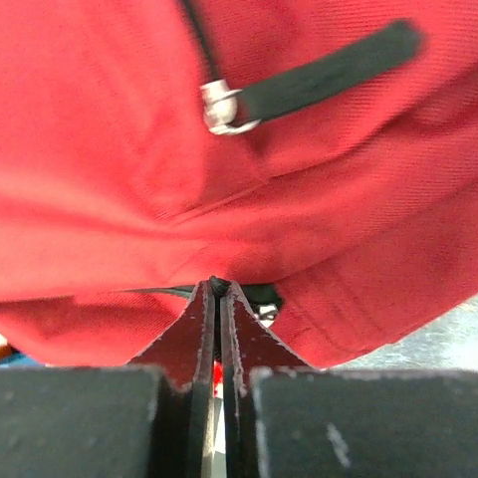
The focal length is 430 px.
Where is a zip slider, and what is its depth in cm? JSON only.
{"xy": [218, 95], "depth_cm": 14.2}
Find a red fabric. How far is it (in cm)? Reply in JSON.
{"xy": [25, 178], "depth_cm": 17.5}
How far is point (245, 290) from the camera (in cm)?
17.2
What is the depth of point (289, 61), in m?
0.149
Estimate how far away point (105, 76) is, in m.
0.163
